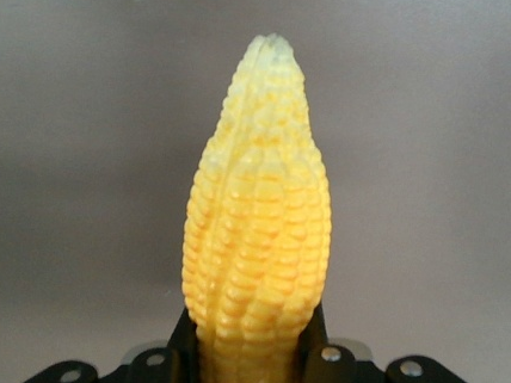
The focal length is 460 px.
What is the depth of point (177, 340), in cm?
12.8
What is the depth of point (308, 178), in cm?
12.3
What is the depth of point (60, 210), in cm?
32.2
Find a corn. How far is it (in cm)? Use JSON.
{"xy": [257, 227], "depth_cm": 11.7}
